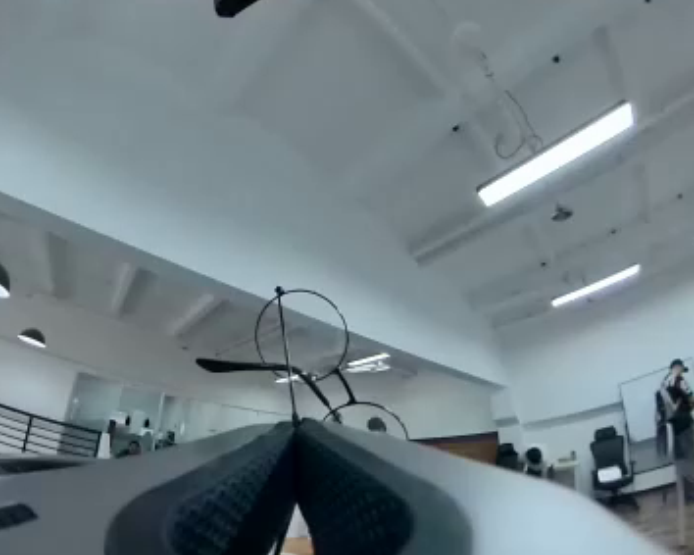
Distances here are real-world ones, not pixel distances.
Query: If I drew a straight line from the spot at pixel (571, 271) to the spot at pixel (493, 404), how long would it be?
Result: 2.45 meters.
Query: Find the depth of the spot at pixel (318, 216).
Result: 2.49 meters.
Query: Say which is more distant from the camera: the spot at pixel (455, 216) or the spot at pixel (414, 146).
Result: The spot at pixel (455, 216).
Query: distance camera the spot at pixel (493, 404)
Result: 4.65 meters.
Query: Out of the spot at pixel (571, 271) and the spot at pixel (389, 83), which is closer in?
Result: The spot at pixel (389, 83).
